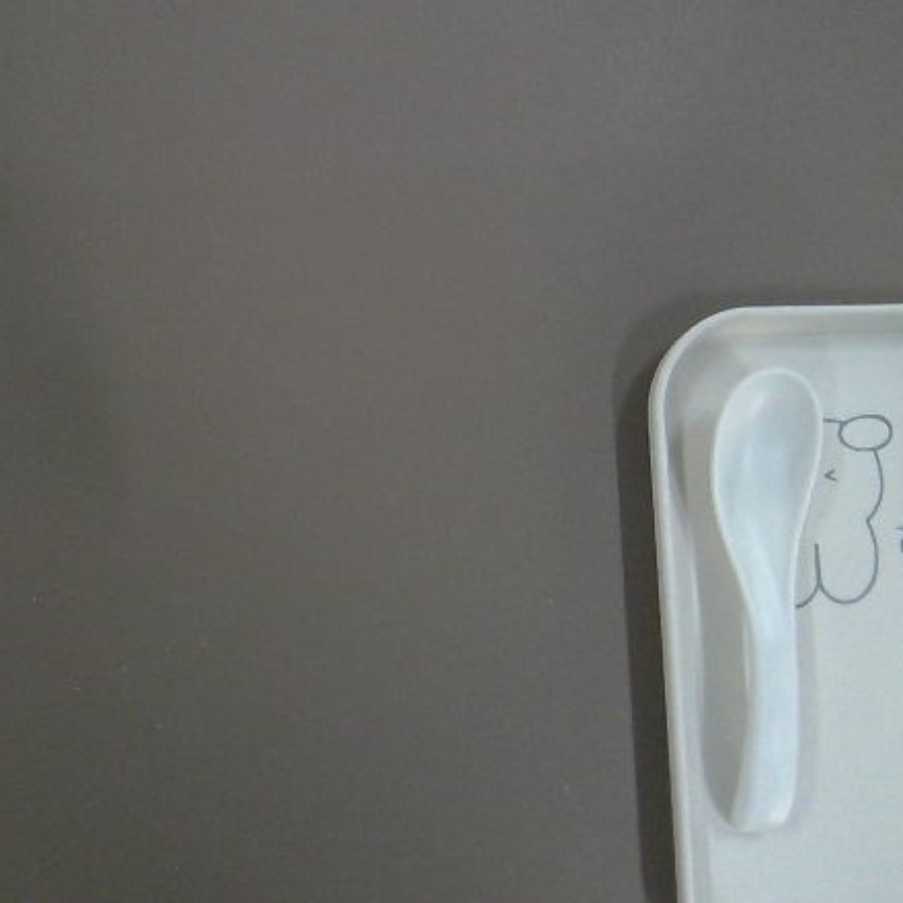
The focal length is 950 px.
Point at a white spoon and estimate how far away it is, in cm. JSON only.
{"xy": [768, 429], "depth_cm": 30.2}
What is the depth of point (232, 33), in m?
0.314
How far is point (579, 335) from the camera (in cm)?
31.7
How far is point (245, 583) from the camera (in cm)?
30.1
